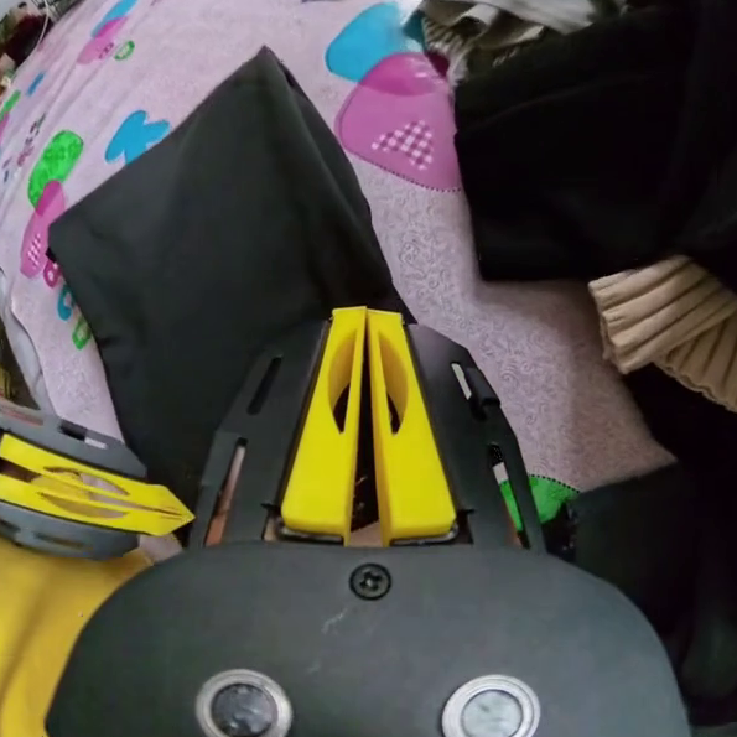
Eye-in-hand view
**Guess how far pixel column 248, row 120 is from the lens.
A. 3.0 centimetres
B. 21.1 centimetres
C. 11.0 centimetres
D. 5.7 centimetres**
B.

**From this vantage point, how far off is pixel column 400, row 68?
A. 22.9 centimetres
B. 60.3 centimetres
C. 37.1 centimetres
D. 14.1 centimetres**
A.

**Can you tell how far pixel column 608, row 373 is from the camera?
A. 12.4 centimetres
B. 20.4 centimetres**
B.

